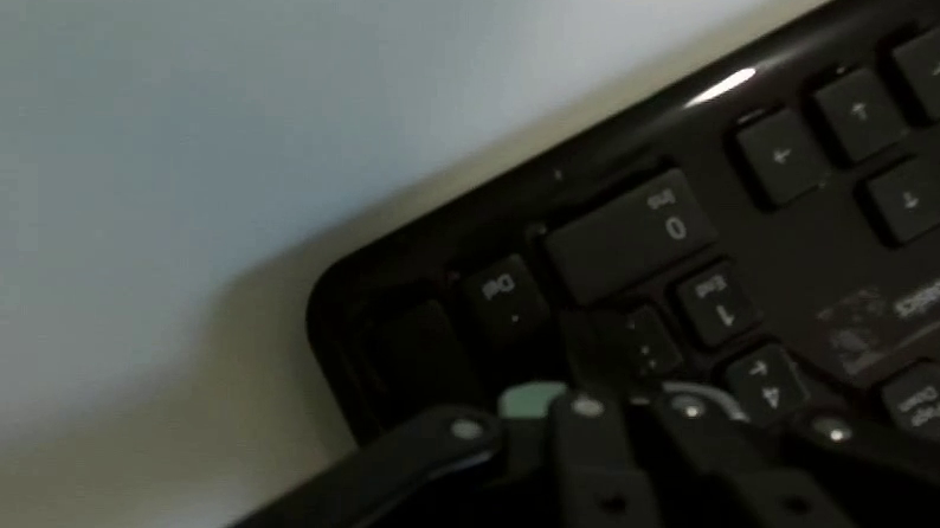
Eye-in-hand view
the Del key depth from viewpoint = 17.5 cm
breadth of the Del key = 1.4 cm
